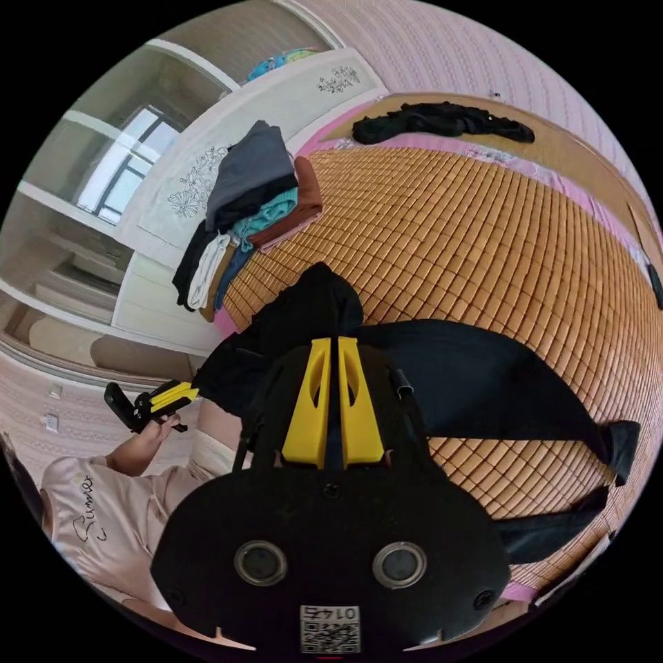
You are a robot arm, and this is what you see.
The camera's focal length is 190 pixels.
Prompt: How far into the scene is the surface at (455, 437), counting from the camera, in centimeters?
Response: 21.4 centimeters

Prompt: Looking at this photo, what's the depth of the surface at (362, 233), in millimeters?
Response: 385 millimeters

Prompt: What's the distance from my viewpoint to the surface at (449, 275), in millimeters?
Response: 284 millimeters

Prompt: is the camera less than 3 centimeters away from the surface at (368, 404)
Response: No

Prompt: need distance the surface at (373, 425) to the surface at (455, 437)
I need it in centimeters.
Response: 23.6 centimeters

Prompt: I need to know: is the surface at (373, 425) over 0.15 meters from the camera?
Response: No

